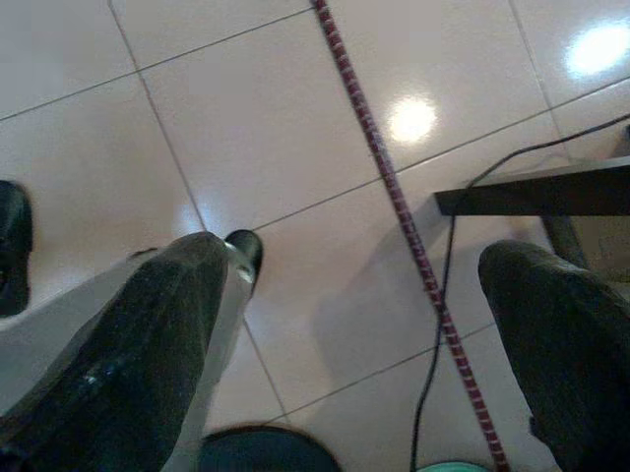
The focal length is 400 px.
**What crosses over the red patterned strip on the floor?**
A black cable

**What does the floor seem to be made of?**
Glossy ceramic tile

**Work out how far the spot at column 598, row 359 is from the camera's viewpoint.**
6.1 centimeters

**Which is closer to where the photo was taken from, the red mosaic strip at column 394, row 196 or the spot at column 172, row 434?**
the spot at column 172, row 434

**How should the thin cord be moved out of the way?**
Lift it gently, without yanking

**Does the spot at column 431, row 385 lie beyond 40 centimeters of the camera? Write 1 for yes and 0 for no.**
1

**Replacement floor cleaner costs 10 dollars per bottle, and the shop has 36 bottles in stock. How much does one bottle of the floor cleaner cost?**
One bottle of the floor cleaner costs 10 dollars.

